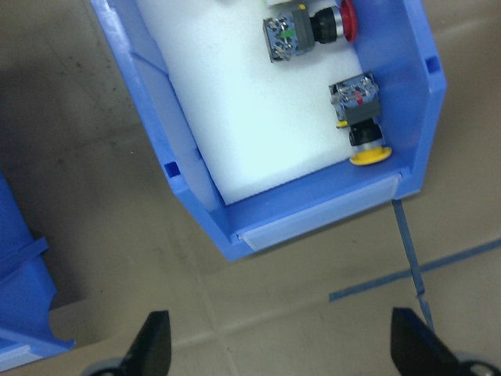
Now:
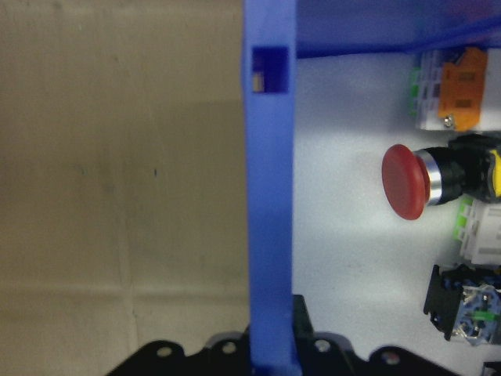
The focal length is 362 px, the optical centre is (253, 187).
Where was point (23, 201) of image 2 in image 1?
[125, 288]
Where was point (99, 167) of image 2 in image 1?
[172, 244]
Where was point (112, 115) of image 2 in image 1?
[170, 205]
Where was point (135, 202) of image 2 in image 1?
[205, 261]
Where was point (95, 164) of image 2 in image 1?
[169, 244]
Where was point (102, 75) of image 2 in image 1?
[157, 180]
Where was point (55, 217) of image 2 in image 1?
[150, 292]
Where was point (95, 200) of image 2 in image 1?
[176, 269]
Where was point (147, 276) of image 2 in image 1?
[230, 315]
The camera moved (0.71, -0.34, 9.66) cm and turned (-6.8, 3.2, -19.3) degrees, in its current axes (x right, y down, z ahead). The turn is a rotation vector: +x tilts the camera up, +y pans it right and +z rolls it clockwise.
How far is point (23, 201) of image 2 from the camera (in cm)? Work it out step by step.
Match in image 1: (125, 288)
Lens distortion: small
With the camera's turn undone = (125, 288) rotated by (6.8, -3.2, 19.3) degrees = (85, 195)
Shift in x = 85 − 23 = 62 px
Pixels from centre = 85 − 253 = -168 px
Depth = (focal length × move right − pixels from centre × move ahead) ÷ shift = (362 × 0.71 − (-168) × 9.66) ÷ 62 = (257.02 − (-1622.88)) ÷ 62 = 1879.9 ÷ 62 = 30.3 cm
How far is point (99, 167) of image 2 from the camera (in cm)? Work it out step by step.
Match in image 1: (172, 244)
Lens distortion: small
With the camera's turn undone = (172, 244) rotated by (6.8, -3.2, 19.3) degrees = (144, 168)
Shift in x = 144 − 99 = 45 px
Pixels from centre = 144 − 253 = -109 px
Depth = (focal length × move right − pixels from centre × move ahead) ÷ shift = (362 × 0.71 − (-109) × 9.66) ÷ 45 = (257.02 − (-1052.94)) ÷ 45 = 1309.96 ÷ 45 = 29.1 cm
